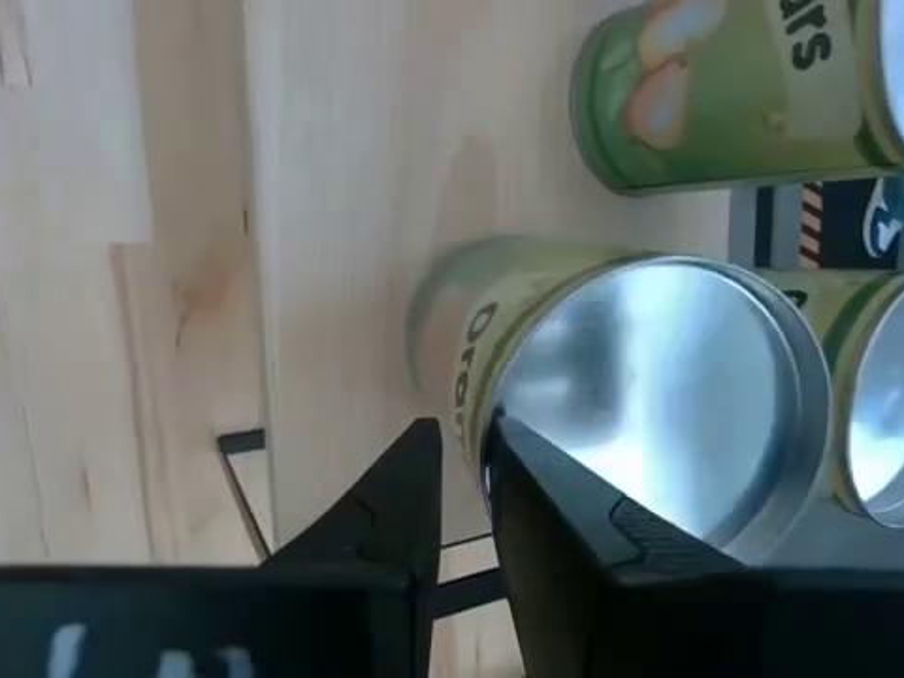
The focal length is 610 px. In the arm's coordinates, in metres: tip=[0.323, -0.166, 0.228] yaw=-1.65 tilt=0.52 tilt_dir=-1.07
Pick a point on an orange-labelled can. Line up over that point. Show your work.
Orange-labelled can: at (626, 407)
Where the gripper would land: (322, 381)
Gap right in the picture: about 0.040 m
Gap up in the picture: about 0.003 m
Picture right, in the arm's axes = (cos(yaw), sin(yaw)) = (cos(-1.65), sin(-1.65)) = (-0.079, -0.997)
Picture up, in the arm's axes = (-sin(yaw), cos(yaw)) = (0.997, -0.079)
Move = gap right * picture right + gap up * picture up = 0.040 * (-0.079, -0.997) + 0.003 * (0.997, -0.079) = (0.000, -0.040) m
Goal = tip + move = (0.323, -0.166) + (0.000, -0.040) = (0.323, -0.206) m
Distance to move = sqrt(0.000^2 + (-0.040)^2) = 0.040 m
Lined up already (within 0.02 m)? 0.040 >= 0.02, so no
